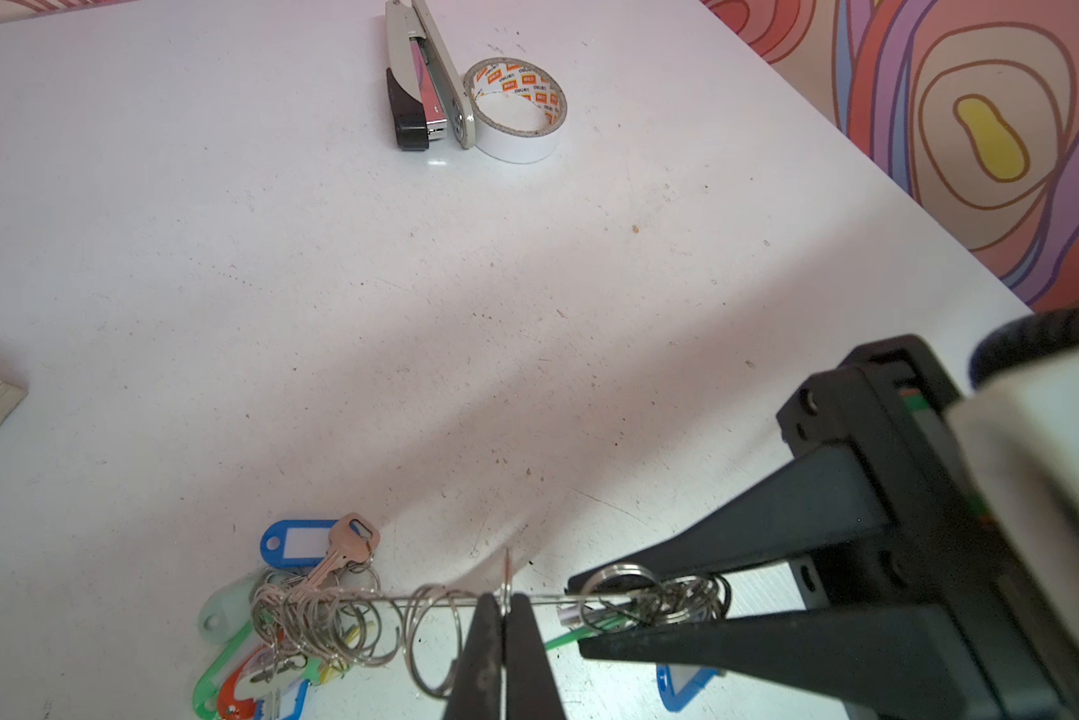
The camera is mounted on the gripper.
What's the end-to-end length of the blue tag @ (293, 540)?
3.4 cm
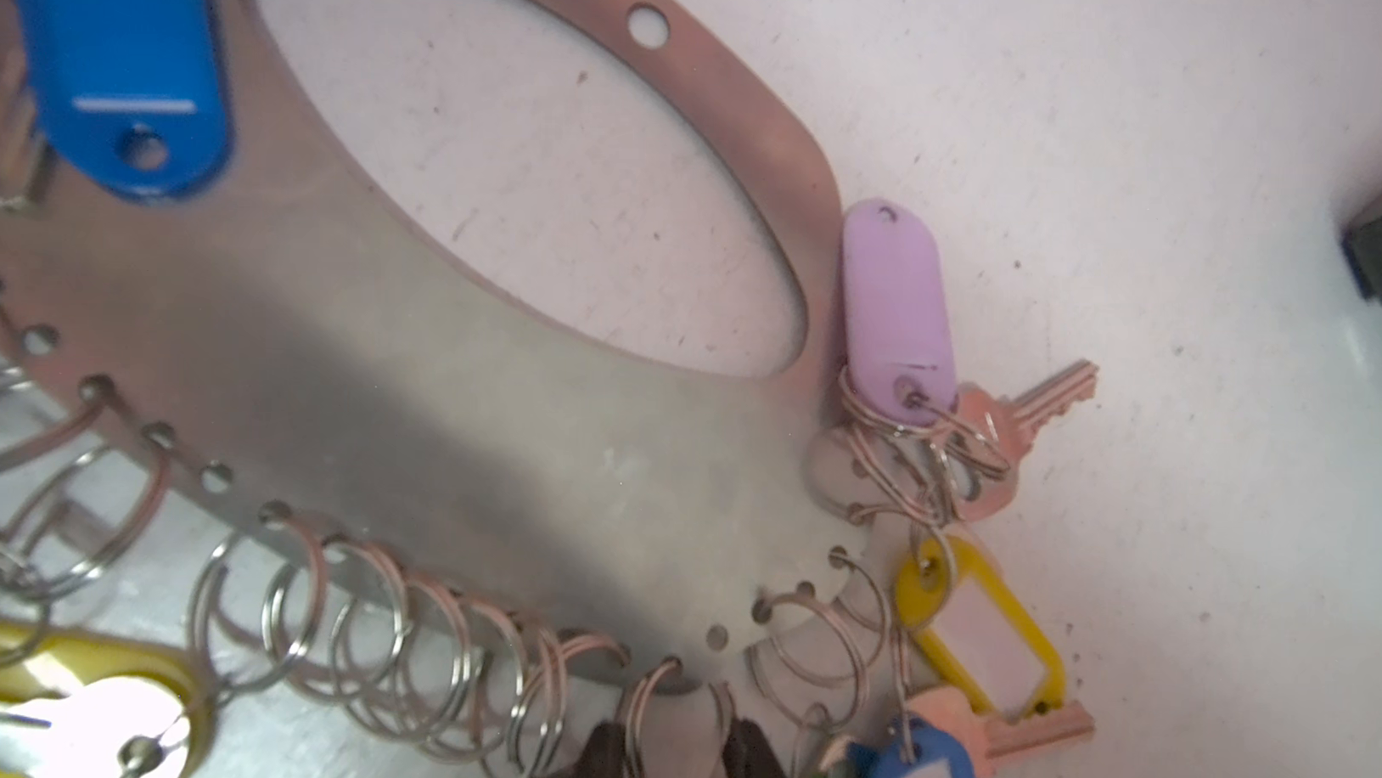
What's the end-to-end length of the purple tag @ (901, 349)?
4.6 cm
